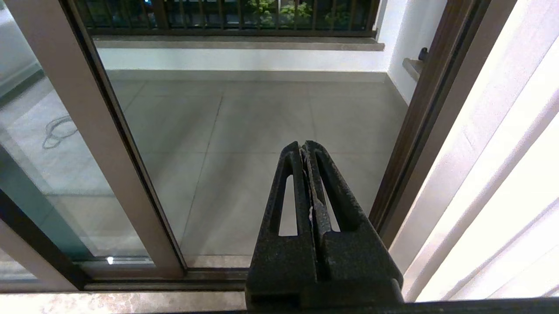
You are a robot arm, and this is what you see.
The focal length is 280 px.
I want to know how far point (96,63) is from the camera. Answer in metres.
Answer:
0.530 m
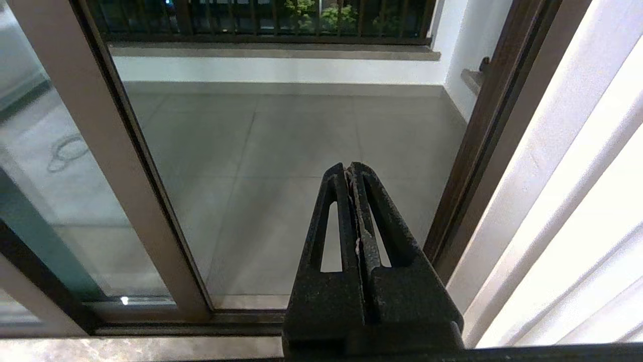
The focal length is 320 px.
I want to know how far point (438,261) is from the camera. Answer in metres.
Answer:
0.855 m
